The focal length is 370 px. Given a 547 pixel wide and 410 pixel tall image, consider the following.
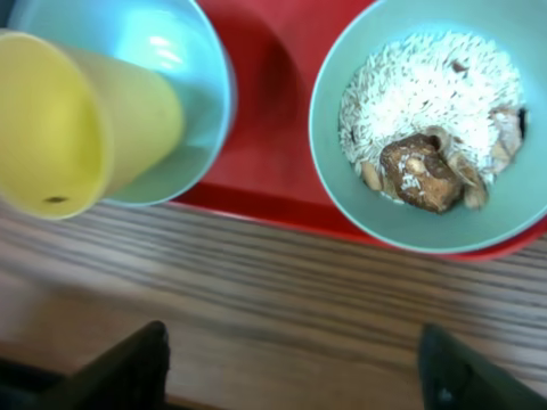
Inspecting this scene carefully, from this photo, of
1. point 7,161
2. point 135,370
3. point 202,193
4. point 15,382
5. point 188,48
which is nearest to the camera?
point 135,370

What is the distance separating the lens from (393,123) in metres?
0.194

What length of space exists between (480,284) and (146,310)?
239 mm

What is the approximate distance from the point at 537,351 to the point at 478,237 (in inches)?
4.68

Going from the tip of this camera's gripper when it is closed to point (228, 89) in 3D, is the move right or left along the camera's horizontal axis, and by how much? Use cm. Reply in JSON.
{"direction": "left", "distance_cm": 2.6}

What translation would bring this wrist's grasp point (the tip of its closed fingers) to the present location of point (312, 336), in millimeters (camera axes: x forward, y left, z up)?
(168, -24, -60)

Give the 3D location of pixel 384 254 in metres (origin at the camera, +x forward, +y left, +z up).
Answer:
(0.233, -0.071, -0.032)

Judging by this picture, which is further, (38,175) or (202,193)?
(202,193)

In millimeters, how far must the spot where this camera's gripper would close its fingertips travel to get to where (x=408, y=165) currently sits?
129

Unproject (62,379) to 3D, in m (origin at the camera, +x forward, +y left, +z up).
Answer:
(0.334, 0.186, -0.155)

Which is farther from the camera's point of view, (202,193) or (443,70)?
(202,193)

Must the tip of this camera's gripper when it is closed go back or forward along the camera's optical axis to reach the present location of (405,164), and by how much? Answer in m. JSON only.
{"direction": "forward", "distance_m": 0.096}

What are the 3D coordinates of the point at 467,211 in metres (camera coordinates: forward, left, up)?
(0.188, -0.102, -0.003)

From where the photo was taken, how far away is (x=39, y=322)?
1.057 ft

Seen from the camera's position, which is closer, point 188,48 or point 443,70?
point 443,70

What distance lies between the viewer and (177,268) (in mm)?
273

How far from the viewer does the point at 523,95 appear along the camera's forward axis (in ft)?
0.587

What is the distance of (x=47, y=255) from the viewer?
29.8 centimetres

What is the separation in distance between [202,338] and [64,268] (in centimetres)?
12.3

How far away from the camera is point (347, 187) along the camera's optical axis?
192mm

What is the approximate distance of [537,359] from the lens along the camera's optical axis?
22.9 cm

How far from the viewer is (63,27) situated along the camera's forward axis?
0.197 m

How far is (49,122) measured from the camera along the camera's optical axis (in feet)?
0.579

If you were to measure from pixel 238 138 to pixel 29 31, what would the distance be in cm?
11.8

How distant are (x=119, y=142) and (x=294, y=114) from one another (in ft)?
0.343

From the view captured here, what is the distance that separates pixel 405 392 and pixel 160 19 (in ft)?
0.943

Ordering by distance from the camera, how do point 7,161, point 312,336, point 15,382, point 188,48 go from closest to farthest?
point 7,161 < point 188,48 < point 312,336 < point 15,382
